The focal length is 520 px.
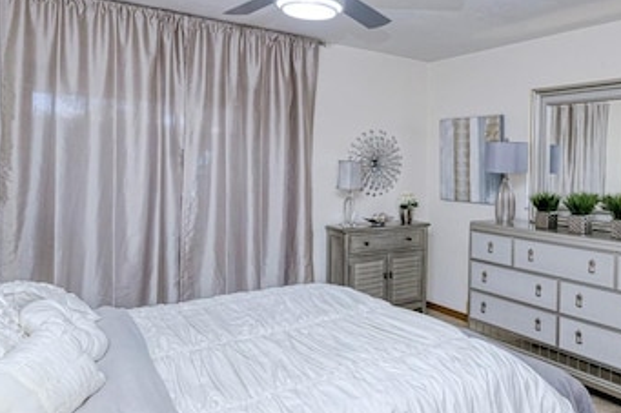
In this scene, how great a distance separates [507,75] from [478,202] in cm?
117

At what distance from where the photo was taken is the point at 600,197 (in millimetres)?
3465

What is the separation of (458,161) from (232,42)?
2256 millimetres

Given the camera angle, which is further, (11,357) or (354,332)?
(354,332)

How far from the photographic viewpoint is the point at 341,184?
458cm

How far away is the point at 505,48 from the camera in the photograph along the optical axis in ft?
14.1

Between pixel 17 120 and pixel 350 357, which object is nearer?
pixel 350 357

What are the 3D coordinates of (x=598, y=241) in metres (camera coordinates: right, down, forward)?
(1.86, 0.22, 3.05)

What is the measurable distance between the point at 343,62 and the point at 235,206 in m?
1.63

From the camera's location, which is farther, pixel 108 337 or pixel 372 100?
pixel 372 100

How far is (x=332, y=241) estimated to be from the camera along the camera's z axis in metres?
4.65

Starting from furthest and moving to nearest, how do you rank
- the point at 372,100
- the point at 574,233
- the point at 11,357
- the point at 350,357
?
the point at 372,100
the point at 574,233
the point at 350,357
the point at 11,357

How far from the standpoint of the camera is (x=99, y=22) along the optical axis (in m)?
3.78

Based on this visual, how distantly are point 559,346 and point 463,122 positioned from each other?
2288 mm

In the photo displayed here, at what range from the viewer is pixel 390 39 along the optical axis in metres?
4.27

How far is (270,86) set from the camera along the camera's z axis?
4.29 metres

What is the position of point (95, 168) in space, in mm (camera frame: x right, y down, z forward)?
(-1366, -256, 3785)

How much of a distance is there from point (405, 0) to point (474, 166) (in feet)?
6.30

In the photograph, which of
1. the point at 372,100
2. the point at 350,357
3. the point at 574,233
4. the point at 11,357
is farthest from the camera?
the point at 372,100

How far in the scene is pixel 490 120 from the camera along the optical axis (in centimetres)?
444

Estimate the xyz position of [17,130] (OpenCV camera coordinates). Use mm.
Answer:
(-1753, -477, 3634)

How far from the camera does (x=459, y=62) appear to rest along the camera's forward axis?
478cm

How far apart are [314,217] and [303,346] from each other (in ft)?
8.23
